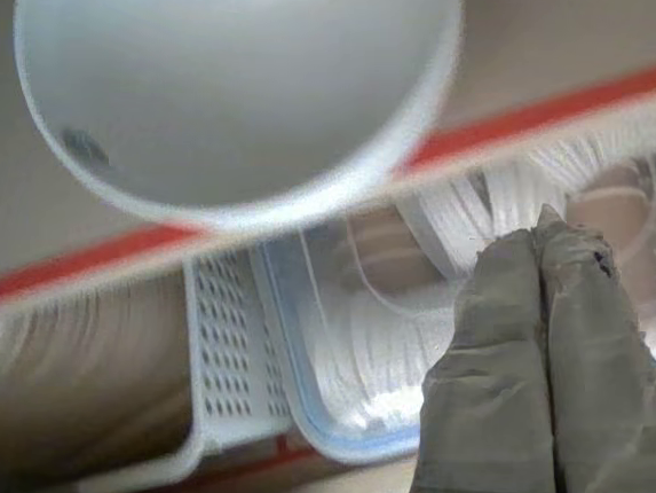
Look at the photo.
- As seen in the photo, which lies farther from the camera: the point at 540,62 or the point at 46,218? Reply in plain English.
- Checking the point at 540,62 against the point at 46,218, the farther from the camera turns out to be the point at 46,218.
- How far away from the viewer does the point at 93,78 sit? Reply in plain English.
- The picture puts the point at 93,78 at a depth of 23.5cm.
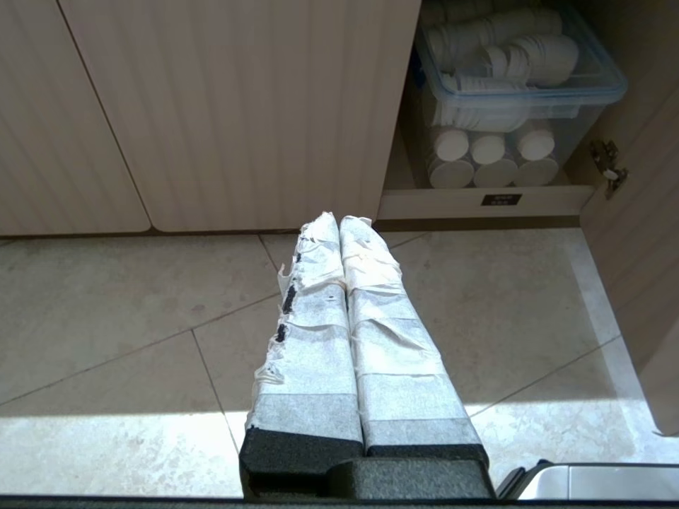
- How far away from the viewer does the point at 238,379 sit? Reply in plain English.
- The picture puts the point at 238,379 at a depth of 75.9cm.
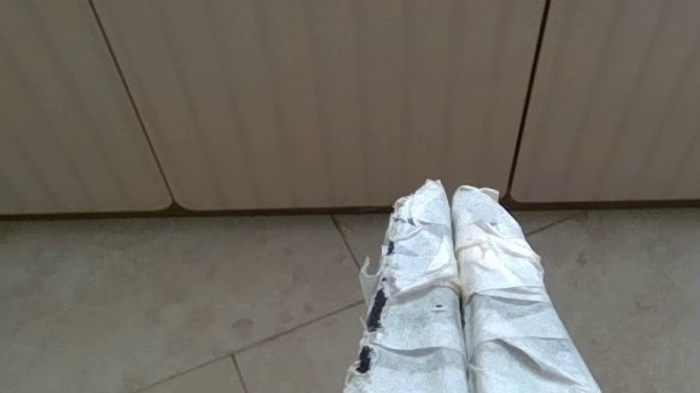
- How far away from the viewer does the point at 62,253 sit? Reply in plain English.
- The picture puts the point at 62,253 at a depth of 93.6cm.
